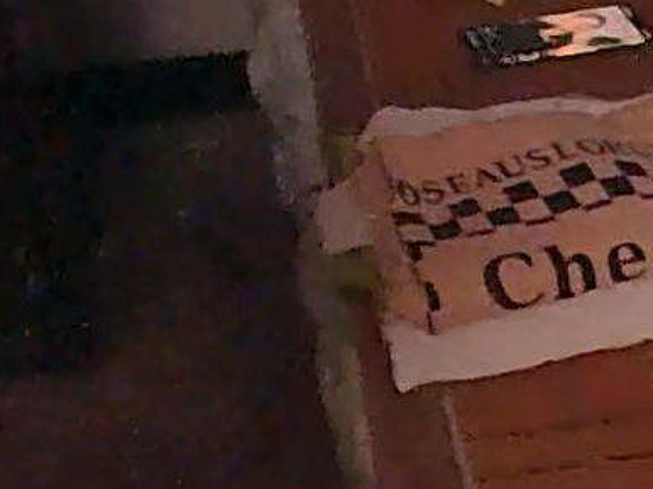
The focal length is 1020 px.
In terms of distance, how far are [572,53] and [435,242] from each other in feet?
1.138

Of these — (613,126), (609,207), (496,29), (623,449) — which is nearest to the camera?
(623,449)

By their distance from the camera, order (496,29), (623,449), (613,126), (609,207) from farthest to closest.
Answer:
(496,29), (613,126), (609,207), (623,449)

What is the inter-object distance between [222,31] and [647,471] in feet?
2.476

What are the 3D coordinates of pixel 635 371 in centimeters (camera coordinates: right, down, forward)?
(18.0, 7.4, 59.3)

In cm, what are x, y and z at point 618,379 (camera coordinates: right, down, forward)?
(17.0, 7.9, 59.1)

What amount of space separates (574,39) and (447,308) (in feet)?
1.252

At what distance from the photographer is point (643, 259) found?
61.1 centimetres

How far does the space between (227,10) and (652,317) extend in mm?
667

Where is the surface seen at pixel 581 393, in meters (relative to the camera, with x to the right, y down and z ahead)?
(0.146, 0.085, 0.584)

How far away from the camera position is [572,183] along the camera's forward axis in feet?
2.104

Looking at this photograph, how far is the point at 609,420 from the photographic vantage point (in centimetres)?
57.0

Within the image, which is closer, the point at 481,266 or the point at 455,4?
the point at 481,266

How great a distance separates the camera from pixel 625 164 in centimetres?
65.4

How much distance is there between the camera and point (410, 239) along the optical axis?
62.9 centimetres

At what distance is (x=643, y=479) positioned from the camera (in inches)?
21.50

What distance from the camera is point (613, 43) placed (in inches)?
34.85

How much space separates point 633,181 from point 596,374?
0.130m

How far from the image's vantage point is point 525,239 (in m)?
0.613

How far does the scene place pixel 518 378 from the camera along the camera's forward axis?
1.947 feet

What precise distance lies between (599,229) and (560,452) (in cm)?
14.0

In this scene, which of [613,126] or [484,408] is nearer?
[484,408]

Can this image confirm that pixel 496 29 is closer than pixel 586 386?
No
